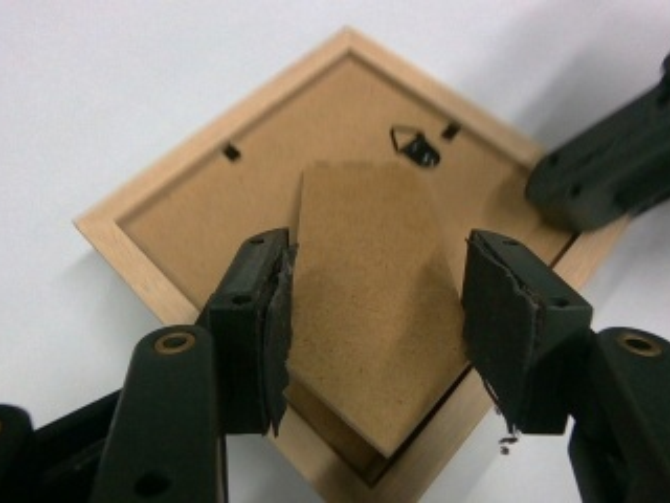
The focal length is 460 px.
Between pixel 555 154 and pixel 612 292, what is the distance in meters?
0.063

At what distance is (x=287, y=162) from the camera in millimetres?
148

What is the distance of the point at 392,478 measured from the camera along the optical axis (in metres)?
0.104

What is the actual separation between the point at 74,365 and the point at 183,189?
6.8 cm

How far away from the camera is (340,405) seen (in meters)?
0.084

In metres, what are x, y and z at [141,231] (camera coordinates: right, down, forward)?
(-0.059, -0.006, 0.138)

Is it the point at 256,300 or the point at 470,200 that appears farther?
the point at 470,200

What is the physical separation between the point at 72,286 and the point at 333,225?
10.5 cm

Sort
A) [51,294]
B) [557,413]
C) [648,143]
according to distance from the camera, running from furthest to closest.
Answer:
[51,294] > [648,143] > [557,413]

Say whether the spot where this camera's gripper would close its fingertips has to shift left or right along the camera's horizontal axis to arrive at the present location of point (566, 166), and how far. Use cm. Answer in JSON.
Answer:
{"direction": "right", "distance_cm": 5.0}

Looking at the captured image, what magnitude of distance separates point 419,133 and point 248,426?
0.112 m

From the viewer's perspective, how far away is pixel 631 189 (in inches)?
4.47

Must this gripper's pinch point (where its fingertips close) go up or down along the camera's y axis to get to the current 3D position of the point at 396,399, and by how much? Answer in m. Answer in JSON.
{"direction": "down", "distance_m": 0.026}

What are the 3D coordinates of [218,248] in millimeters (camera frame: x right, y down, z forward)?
(-34, -1, 135)

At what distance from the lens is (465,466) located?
0.132m

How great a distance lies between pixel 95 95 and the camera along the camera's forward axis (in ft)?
0.655

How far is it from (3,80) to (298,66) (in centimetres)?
14.4

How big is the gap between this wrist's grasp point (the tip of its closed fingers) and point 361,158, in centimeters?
4.9

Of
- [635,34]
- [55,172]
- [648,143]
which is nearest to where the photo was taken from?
[648,143]

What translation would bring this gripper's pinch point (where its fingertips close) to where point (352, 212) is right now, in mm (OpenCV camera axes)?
(-6, -12, 6)

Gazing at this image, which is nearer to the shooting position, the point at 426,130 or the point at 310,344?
the point at 310,344

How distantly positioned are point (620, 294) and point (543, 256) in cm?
4.8

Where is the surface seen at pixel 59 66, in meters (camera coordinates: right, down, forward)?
(-0.127, -0.085, 0.208)

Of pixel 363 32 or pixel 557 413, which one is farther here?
pixel 363 32

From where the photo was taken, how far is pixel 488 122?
0.150 metres

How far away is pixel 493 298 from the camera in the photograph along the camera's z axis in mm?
83

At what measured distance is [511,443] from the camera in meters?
0.134
